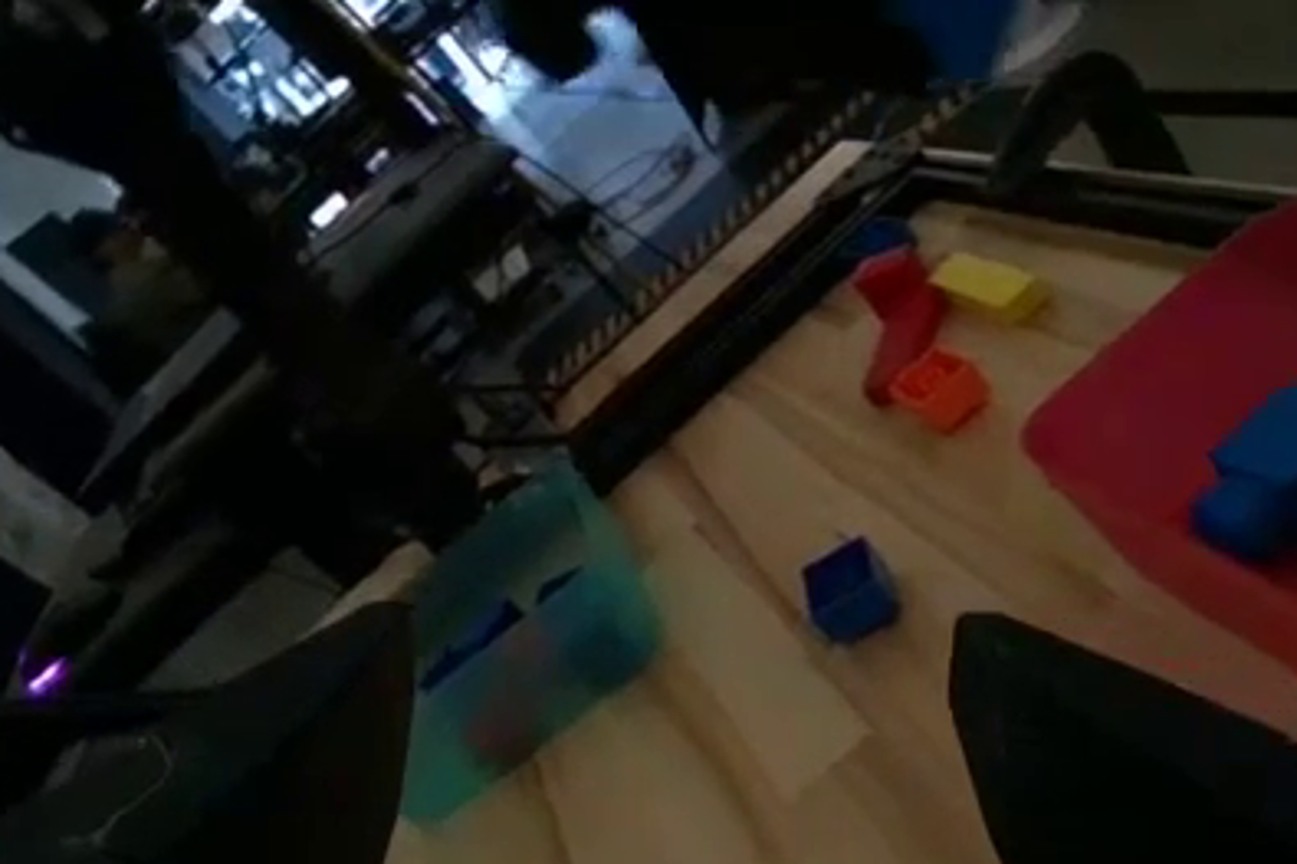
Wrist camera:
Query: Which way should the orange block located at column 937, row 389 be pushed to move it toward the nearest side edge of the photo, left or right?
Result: Right
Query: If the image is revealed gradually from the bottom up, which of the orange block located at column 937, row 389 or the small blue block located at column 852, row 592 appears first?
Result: The small blue block
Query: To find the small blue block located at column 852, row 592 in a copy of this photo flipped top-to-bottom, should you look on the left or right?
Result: Right
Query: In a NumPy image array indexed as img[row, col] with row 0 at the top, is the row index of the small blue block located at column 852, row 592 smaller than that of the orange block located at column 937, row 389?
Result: No
